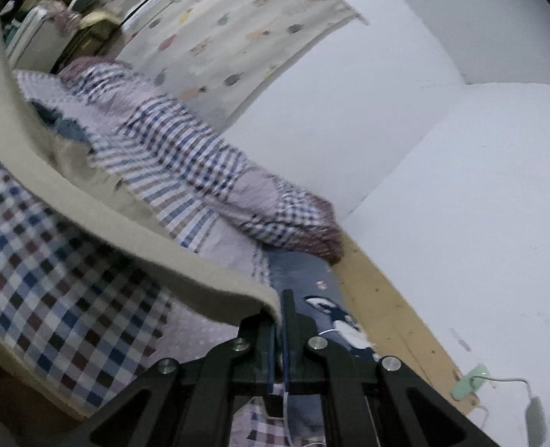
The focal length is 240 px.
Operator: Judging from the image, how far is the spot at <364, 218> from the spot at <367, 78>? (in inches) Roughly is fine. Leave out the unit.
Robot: 41
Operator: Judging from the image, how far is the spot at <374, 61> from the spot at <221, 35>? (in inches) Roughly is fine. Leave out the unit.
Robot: 43
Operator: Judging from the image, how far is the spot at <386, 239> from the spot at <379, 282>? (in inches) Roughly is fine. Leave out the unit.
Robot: 14
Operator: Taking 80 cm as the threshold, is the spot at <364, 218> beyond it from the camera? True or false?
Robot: true
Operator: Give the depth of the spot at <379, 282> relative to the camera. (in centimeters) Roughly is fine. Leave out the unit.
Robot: 99
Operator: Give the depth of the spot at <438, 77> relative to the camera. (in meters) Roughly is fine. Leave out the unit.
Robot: 1.38
